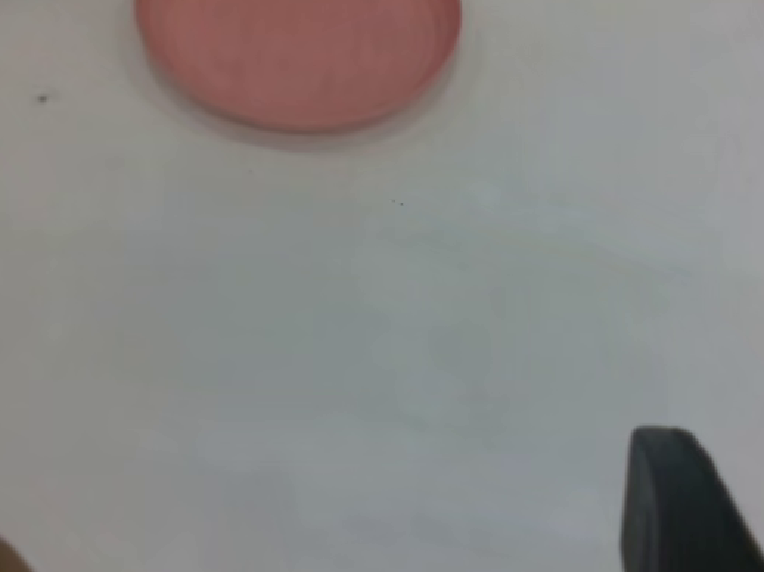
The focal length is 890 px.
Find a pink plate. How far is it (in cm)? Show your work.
Pixel: (298, 16)
Edge pixels: (137, 20), (460, 20)
Apparent size = 460 - 137 = 323 px
Real size ≈ 20.2 cm
Depth = focal length × real size / apparent size = 890 × 20.2 / 323 = 55.7 cm
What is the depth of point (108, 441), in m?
0.432
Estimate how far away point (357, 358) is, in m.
0.465
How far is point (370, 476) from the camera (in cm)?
43.3
